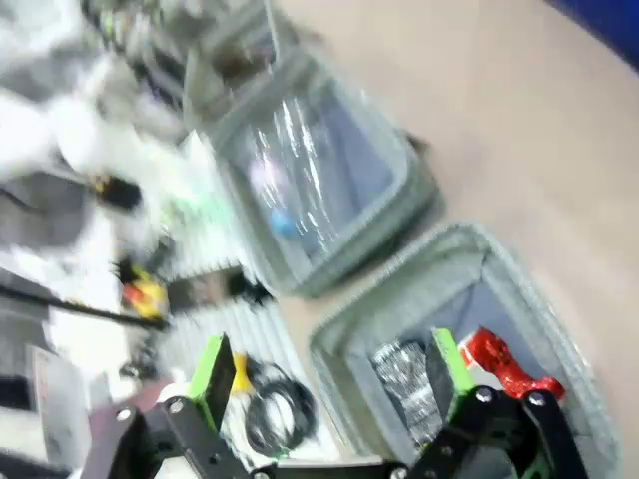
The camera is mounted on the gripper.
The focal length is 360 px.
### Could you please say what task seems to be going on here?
Sorting items into bins, it seems.

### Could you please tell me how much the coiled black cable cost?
Sorry, the photo can't tell me its price.

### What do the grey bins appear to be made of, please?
They appear to be made of fabric.

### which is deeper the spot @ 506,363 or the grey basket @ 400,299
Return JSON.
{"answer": "grey basket"}

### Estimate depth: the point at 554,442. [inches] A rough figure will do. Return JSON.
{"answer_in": 3}

